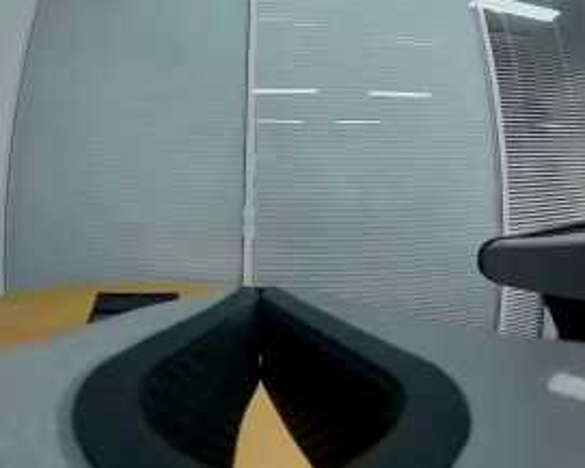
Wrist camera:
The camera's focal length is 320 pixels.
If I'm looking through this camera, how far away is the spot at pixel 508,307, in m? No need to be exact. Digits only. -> 1.45
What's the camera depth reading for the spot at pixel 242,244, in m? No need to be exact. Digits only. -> 1.28
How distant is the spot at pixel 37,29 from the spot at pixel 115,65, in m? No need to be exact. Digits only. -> 0.52
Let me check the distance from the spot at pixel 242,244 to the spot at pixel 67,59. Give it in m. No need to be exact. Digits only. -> 1.14
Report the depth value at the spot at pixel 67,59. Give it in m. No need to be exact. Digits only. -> 1.11
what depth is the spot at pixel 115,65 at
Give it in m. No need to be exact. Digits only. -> 1.13
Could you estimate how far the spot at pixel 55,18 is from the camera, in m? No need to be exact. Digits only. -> 1.06
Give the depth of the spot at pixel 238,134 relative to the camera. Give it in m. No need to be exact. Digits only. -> 1.23
